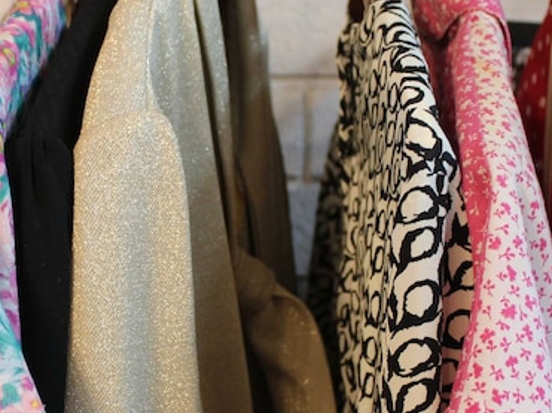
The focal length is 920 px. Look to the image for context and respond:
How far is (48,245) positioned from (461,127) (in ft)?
0.74

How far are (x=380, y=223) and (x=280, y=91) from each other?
0.47 m

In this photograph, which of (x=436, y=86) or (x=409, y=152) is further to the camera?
(x=436, y=86)

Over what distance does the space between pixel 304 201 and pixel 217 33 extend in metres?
0.42

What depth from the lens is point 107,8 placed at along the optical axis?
540mm

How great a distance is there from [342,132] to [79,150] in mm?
288

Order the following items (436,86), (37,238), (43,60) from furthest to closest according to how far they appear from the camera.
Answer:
(436,86) > (43,60) > (37,238)

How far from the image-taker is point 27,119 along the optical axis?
46 cm

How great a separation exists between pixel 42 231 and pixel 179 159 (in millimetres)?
78

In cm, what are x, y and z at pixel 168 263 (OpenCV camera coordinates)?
(-5, 3, 46)

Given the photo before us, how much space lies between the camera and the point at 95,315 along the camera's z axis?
0.43 m

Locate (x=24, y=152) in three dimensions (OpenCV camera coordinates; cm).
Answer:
(-12, -3, 44)

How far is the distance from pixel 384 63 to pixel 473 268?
137mm

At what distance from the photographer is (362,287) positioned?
1.84 ft

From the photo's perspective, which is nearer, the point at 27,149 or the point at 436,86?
the point at 27,149

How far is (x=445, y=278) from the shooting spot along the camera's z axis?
0.48m

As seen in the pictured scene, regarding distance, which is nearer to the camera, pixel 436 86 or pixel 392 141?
pixel 392 141

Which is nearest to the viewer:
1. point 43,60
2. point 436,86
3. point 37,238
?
point 37,238

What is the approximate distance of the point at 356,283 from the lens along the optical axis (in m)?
0.59

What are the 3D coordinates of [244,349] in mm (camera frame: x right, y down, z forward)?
(-19, 88, 558)

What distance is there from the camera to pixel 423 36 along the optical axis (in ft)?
2.10

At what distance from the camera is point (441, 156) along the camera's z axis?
0.45 meters

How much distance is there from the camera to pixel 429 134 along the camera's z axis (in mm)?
456
